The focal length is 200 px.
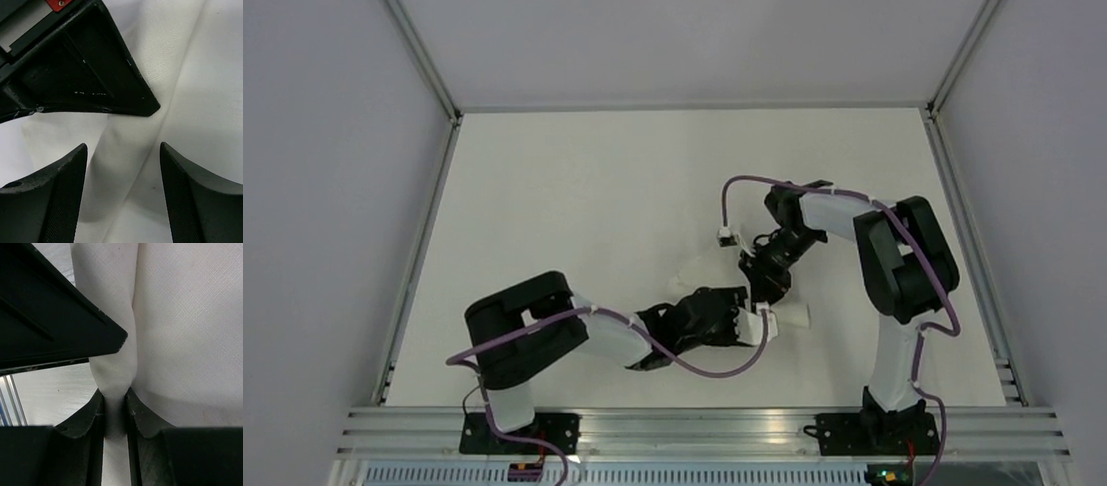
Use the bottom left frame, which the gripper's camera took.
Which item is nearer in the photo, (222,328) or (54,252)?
(222,328)

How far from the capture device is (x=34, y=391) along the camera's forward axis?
234 mm

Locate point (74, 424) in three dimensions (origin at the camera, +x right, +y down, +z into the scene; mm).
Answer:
(-20, 26, 84)

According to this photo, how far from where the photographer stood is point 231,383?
10.9 cm

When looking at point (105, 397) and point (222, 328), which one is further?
point (105, 397)

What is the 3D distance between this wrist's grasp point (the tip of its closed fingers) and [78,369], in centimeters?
4.7

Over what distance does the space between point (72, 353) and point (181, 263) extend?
75mm

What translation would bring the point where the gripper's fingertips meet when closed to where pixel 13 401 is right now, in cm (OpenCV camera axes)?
(-14.7, 3.1, 12.3)

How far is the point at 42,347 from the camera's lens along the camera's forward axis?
82mm

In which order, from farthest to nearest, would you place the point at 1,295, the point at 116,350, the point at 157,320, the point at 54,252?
the point at 54,252
the point at 157,320
the point at 116,350
the point at 1,295

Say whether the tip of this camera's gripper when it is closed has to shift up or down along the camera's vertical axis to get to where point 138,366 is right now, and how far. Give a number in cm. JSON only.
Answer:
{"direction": "up", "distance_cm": 2.0}

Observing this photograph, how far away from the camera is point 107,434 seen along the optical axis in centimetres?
14.7

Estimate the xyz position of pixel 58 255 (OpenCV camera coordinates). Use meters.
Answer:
(-0.050, -0.086, 0.154)

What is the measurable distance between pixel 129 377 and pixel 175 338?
3.9 centimetres

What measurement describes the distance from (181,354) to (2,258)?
100 mm

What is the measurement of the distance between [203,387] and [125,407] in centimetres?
5.3

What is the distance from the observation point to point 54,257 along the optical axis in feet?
0.515

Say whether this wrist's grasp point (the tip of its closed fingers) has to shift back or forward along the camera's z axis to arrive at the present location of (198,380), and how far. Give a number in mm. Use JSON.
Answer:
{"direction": "back", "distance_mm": 31}

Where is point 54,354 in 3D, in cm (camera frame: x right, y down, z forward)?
(-2.9, -0.4, 8.3)

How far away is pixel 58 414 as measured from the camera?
0.216 meters

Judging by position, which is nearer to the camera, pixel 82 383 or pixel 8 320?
pixel 8 320

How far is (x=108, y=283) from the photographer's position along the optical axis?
0.122 meters

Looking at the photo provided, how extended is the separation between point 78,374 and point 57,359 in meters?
0.097

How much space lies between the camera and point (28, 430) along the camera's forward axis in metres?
0.035

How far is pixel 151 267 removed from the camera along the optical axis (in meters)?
0.116

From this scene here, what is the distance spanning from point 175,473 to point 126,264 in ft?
0.383

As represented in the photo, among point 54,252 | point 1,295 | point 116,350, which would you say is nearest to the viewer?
point 1,295
